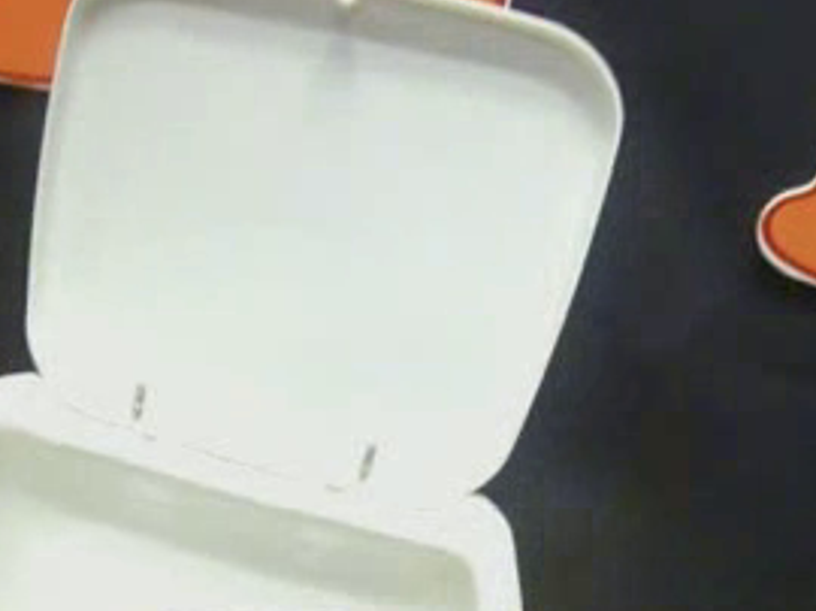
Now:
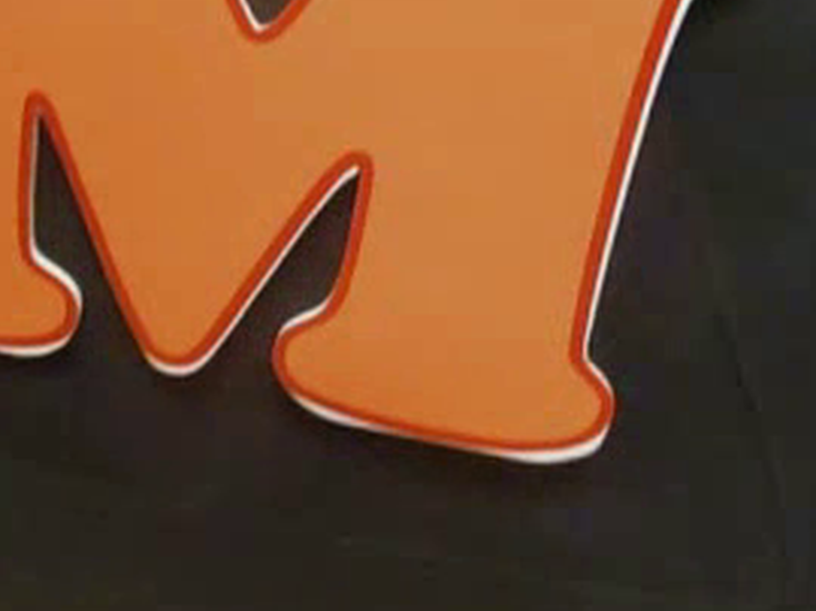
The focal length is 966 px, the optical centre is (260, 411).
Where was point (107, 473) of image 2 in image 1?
hidden
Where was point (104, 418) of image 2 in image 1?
hidden
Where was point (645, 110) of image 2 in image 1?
out of view
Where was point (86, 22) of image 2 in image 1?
out of view
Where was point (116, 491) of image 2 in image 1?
hidden
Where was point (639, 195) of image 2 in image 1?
out of view
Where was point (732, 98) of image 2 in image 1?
out of view
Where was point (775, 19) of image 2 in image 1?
out of view
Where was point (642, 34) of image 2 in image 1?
out of view
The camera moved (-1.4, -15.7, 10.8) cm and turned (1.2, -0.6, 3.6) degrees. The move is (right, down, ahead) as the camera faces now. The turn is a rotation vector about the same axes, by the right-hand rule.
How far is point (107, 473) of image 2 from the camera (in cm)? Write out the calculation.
Match in image 1: hidden, so can't triangulate
Depth ≈ 44.9 cm
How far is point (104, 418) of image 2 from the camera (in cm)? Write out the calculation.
Match in image 1: hidden, so can't triangulate
Depth ≈ 43.3 cm
